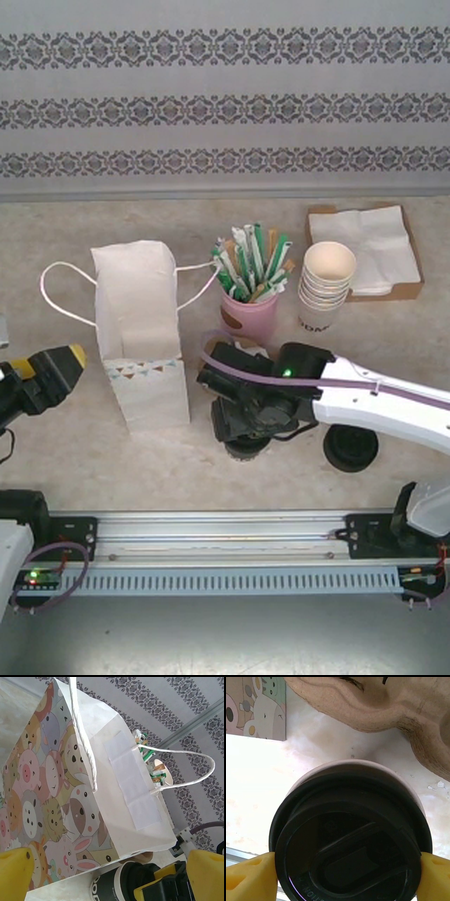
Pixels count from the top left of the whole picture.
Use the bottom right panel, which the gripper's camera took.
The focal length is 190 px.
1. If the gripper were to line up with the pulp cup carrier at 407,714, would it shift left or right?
The pulp cup carrier at 407,714? right.
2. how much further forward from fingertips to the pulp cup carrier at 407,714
That'd be 5.3 centimetres.
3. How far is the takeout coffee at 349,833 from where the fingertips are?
That's about 2.1 centimetres.
